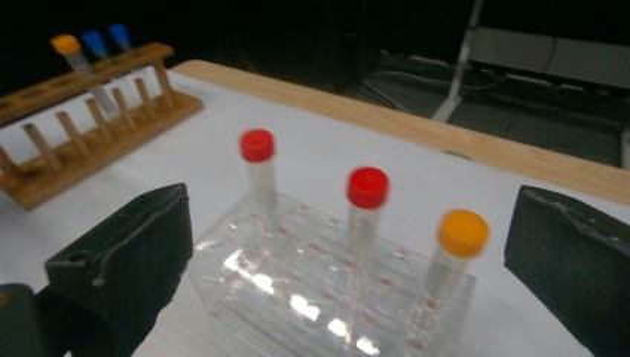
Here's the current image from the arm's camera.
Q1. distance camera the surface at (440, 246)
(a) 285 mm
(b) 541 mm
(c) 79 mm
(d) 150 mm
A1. d

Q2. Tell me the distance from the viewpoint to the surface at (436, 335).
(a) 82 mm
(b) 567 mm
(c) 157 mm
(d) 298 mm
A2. c

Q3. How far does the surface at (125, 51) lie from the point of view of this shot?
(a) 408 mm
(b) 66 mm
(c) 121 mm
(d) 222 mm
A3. a

